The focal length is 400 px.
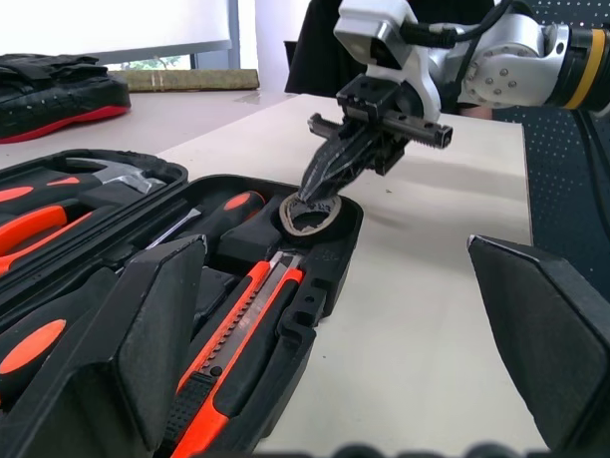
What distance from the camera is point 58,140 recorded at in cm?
45.1

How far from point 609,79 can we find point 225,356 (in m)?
0.304

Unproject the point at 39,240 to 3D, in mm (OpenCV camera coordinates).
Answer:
(-157, 7, 229)

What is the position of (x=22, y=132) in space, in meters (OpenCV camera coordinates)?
(-0.319, -0.109, 0.438)

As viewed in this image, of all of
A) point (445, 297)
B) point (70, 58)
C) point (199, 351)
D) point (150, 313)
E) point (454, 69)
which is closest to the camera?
point (150, 313)

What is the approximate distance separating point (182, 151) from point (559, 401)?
1.399ft

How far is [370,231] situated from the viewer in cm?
29.5

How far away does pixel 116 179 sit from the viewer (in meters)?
0.310

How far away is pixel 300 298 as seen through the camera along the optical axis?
0.196 m

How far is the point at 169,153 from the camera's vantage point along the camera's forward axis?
42.8 cm

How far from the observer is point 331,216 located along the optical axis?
0.871 ft

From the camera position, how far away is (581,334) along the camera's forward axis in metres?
0.063

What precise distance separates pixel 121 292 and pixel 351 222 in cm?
20.9

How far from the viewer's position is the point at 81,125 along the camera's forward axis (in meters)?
0.504

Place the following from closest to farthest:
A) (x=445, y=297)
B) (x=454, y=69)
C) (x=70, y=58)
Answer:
(x=445, y=297) < (x=454, y=69) < (x=70, y=58)

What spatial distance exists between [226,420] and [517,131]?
60.2 cm

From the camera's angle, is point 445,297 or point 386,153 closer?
point 445,297

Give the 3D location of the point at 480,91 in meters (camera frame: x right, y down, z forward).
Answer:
(0.135, -0.106, 0.299)

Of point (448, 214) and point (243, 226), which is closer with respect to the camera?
point (243, 226)

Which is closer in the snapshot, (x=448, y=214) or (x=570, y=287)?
(x=570, y=287)

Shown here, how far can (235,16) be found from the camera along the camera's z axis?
1.243 m

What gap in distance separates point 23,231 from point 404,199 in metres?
0.283
